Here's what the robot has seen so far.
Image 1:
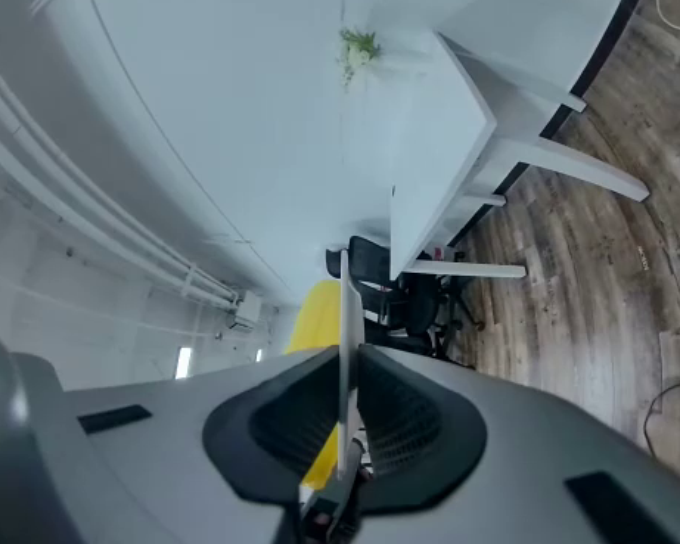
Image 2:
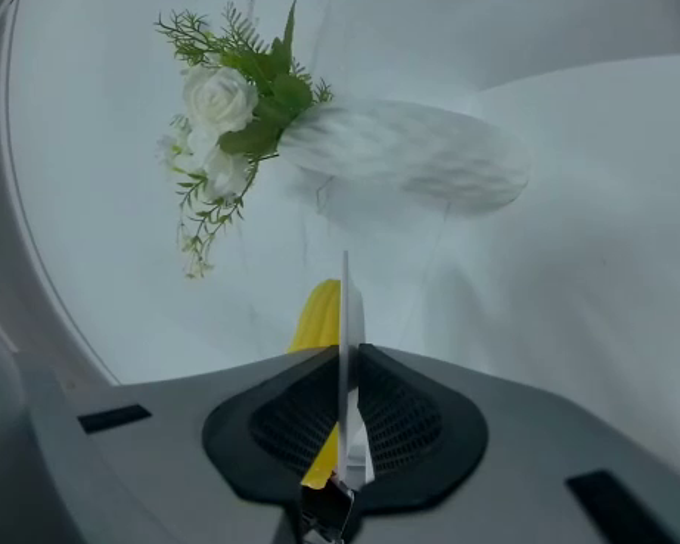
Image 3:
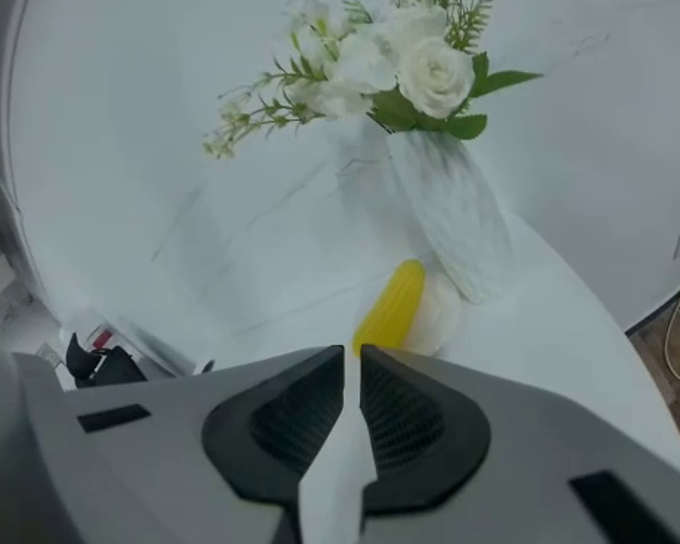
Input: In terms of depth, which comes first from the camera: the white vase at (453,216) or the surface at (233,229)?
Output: The white vase at (453,216)
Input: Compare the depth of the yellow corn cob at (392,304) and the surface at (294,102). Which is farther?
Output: The yellow corn cob at (392,304)
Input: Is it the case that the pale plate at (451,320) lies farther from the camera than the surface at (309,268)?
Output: No
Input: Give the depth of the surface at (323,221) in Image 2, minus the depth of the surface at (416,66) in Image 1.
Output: -19.3 cm
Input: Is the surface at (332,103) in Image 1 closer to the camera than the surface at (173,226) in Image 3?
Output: No
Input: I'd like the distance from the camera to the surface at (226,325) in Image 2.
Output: 50.1 cm
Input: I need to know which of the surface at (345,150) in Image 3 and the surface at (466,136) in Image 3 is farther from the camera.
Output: The surface at (345,150) in Image 3
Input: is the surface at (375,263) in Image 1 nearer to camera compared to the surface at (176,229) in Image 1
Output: Yes
